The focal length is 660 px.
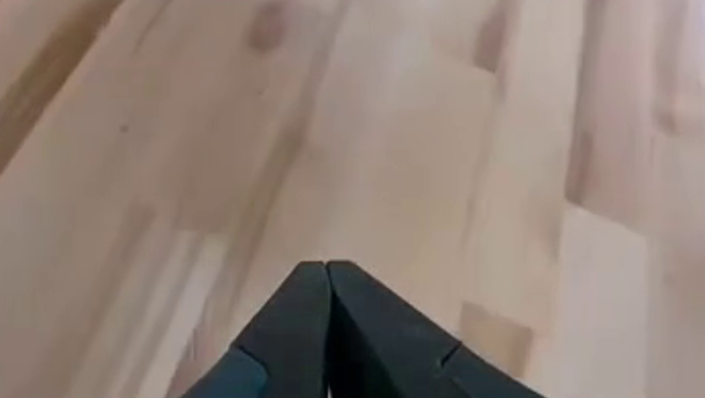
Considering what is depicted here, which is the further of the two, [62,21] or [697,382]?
[697,382]

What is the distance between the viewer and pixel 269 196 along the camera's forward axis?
0.865ft

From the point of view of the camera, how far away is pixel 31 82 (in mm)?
250

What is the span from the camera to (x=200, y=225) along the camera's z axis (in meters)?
0.247

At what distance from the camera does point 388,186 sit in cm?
28.6

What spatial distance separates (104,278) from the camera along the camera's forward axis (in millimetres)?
225

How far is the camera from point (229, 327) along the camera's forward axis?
0.233 metres

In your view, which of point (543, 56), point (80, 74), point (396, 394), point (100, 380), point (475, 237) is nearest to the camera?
point (396, 394)

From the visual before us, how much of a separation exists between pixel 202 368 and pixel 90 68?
132mm

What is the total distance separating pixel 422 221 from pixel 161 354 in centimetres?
12.1

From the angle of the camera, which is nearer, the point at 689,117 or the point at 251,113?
the point at 251,113

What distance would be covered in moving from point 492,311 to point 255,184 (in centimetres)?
10.8

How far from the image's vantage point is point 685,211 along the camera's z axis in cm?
34.0

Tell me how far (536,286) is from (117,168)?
0.179 m

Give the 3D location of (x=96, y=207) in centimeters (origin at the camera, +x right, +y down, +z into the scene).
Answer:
(-9.5, 0.3, 23.6)

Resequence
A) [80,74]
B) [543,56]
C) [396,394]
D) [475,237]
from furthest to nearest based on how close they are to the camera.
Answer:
[543,56] > [475,237] > [80,74] > [396,394]

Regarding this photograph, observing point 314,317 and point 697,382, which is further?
point 697,382

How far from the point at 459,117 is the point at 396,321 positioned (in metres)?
0.247

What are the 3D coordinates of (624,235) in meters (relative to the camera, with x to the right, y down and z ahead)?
(0.123, 0.017, 0.319)

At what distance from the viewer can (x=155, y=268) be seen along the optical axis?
0.766ft

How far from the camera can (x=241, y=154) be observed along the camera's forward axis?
0.268 meters

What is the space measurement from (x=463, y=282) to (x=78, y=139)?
0.164 meters

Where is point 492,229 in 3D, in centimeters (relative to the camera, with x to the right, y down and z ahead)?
(5.9, 1.3, 29.4)
